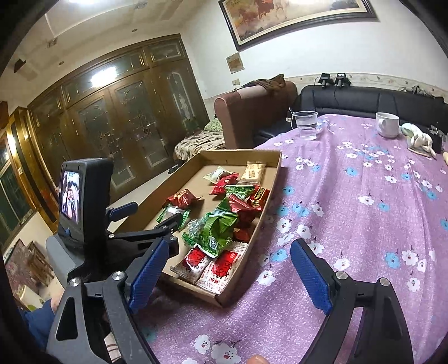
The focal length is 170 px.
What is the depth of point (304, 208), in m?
0.22
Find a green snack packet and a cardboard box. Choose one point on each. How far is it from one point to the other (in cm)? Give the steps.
Green snack packet: pixel (217, 234), depth ≈ 19.2 cm
Cardboard box: pixel (189, 176), depth ≈ 38.3 cm
Gap across the image ≈ 11.4 cm
Depth gap = 38.3 - 19.2 = 19.1 cm
Distance = √(gap across the image² + depth gap²) = √(11.4² + 19.1²) = 22.2 cm
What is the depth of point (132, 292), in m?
0.06
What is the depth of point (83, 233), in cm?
9.3
